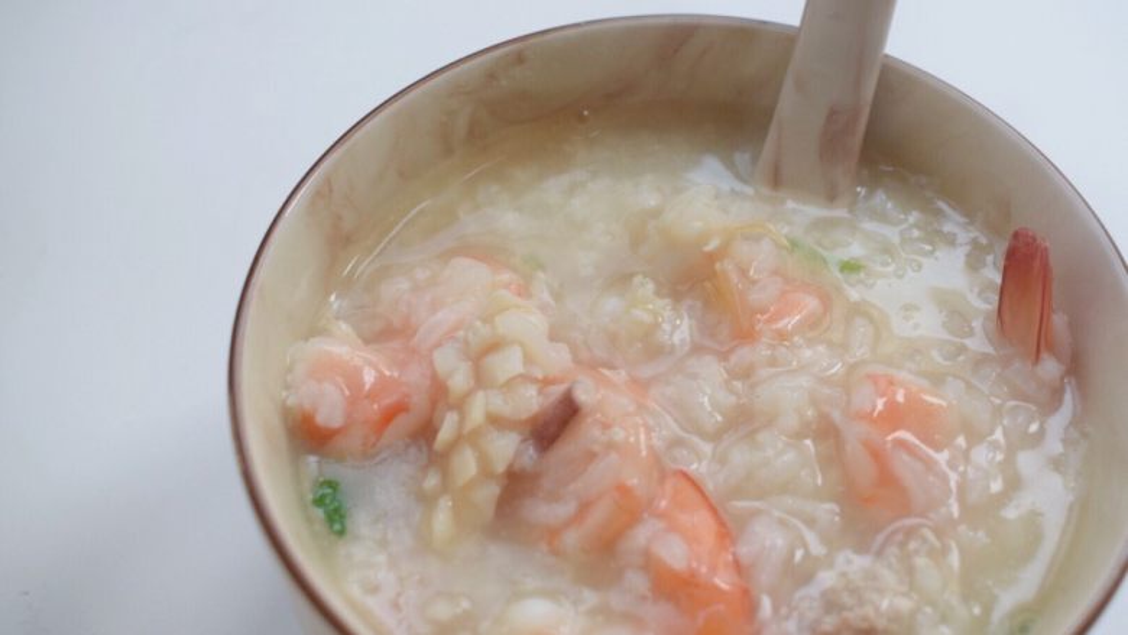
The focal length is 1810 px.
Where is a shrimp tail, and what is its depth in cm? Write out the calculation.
Pixel: (1027, 295)
Opposite edges: (1024, 227), (1031, 363)
Size in pixels = √((1031 - 1024)² + (363 - 227)²) = 136 px
Real size ≈ 2.1 cm
Depth = focal length × real size / size in pixels = 1810 × 2.1 / 136 = 27.9 cm
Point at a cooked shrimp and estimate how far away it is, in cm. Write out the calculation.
Pixel: (391, 360)
Opposite edges: (304, 439), (495, 262)
Size in pixels = √((495 - 304)² + (439 - 262)²) = 260 px
Real size ≈ 4.0 cm
Depth = focal length × real size / size in pixels = 1810 × 4.0 / 260 = 27.8 cm
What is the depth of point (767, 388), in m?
0.281
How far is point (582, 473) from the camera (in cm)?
26.6
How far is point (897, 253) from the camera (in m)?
0.308
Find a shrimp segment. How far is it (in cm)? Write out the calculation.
Pixel: (590, 473)
Opposite edges: (554, 551), (629, 386)
Size in pixels = √((629 - 554)² + (551 - 386)²) = 181 px
Real size ≈ 2.7 cm
Depth = focal length × real size / size in pixels = 1810 × 2.7 / 181 = 27.0 cm
